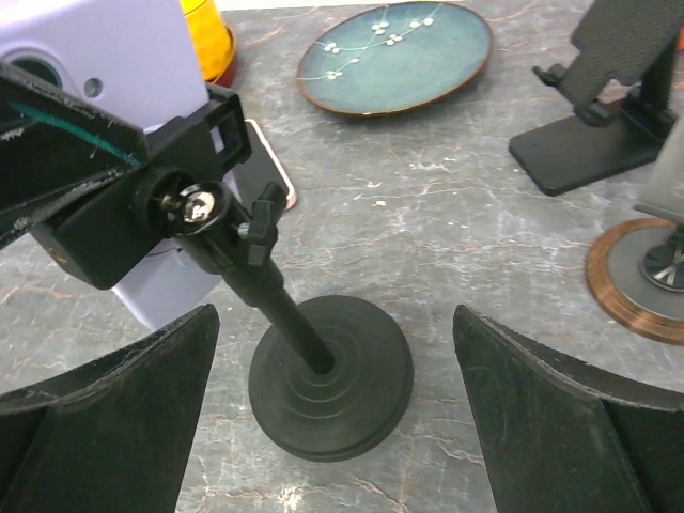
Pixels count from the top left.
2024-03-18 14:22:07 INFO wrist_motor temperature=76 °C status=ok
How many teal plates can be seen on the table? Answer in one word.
One

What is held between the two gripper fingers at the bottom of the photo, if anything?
nothing

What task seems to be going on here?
The gripper seems to be working with a phone on a stand.

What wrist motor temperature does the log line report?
76 °C

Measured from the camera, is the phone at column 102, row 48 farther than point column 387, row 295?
no

